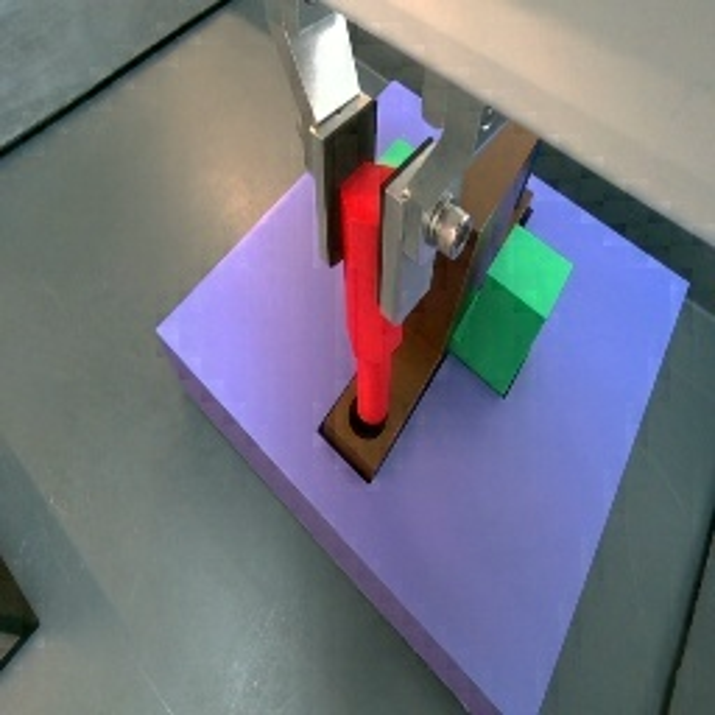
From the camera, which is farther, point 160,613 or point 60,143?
point 60,143

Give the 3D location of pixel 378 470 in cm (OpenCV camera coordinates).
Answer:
(1.4, 4.2, 21.4)

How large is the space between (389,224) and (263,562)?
0.590 ft

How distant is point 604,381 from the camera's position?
241 mm

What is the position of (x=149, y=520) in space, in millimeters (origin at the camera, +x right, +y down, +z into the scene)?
(-116, 71, 252)

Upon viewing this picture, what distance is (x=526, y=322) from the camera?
19.6cm

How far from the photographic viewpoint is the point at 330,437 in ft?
0.710

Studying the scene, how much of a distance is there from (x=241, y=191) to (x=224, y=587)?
0.752ft

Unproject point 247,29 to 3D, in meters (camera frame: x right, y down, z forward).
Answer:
(-0.104, -0.251, 0.442)

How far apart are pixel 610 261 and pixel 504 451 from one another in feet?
0.429

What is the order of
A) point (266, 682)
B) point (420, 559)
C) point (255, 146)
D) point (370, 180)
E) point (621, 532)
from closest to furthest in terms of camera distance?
1. point (370, 180)
2. point (420, 559)
3. point (266, 682)
4. point (621, 532)
5. point (255, 146)

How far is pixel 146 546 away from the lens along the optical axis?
0.246 meters

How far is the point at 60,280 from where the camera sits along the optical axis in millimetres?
312

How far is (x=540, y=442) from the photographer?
22.5 centimetres

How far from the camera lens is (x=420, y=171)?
11.3 centimetres

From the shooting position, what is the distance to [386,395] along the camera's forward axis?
0.667ft

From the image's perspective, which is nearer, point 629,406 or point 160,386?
point 629,406

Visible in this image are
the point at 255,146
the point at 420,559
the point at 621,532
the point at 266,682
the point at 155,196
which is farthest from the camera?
the point at 255,146

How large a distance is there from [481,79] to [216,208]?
30.7 centimetres

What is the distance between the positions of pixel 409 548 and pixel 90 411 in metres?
0.210

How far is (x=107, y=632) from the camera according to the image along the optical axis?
0.229 m

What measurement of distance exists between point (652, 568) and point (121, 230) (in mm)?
400

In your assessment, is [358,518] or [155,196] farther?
[155,196]
